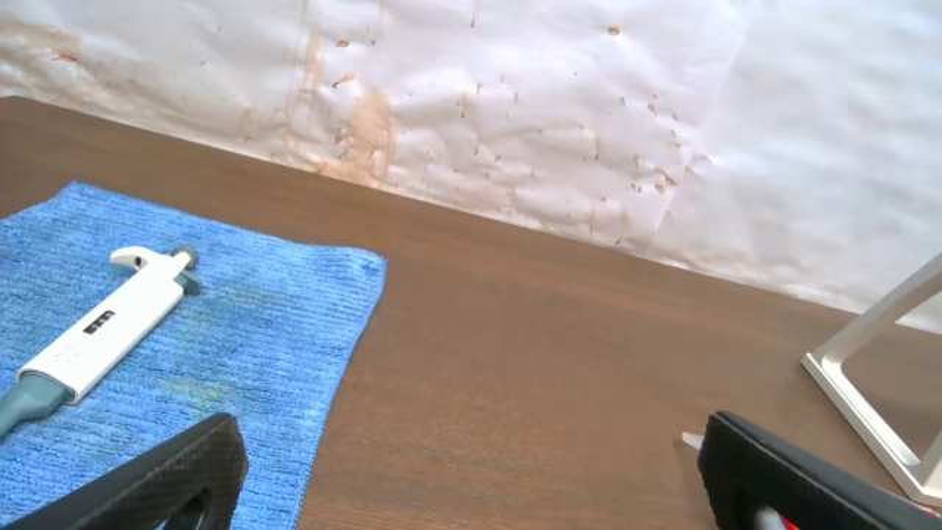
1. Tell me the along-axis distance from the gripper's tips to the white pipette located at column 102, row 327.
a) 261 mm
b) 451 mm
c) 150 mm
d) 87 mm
c
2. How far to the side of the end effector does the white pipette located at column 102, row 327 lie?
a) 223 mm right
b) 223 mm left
b
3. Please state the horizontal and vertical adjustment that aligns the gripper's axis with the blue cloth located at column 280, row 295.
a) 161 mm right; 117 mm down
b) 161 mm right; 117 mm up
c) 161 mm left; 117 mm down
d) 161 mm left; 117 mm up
c
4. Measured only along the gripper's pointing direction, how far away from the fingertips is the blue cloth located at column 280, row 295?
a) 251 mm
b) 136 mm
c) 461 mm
a
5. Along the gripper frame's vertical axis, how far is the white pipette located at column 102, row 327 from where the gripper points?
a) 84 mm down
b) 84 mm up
a
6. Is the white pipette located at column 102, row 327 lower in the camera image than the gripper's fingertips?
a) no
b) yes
a
